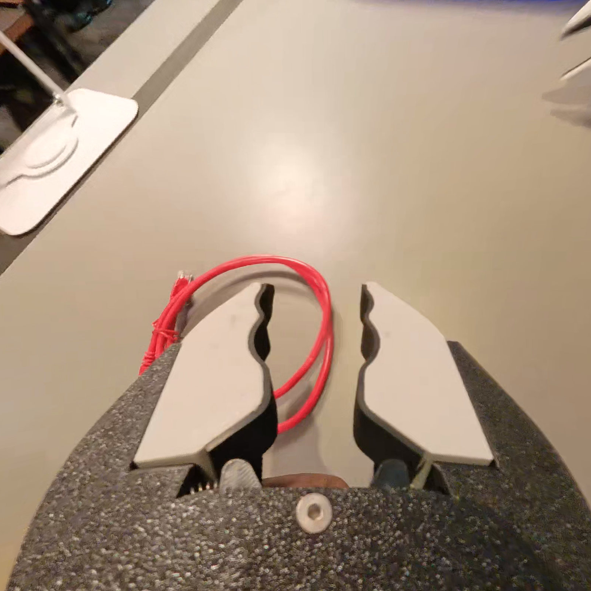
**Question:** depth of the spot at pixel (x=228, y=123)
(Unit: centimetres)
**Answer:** Approximately 36.7 cm.

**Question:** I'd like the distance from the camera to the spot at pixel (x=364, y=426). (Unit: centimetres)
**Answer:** I'd say 7.0 cm.

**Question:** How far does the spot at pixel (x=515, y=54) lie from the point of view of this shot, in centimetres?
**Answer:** Maybe 29.2 cm.

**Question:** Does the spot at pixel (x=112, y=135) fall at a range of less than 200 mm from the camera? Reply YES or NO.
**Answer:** NO

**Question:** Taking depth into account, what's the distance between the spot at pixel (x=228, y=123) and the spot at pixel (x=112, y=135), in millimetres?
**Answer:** Approximately 161 mm.

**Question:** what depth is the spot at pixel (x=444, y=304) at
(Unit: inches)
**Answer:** That's 8.4 in.

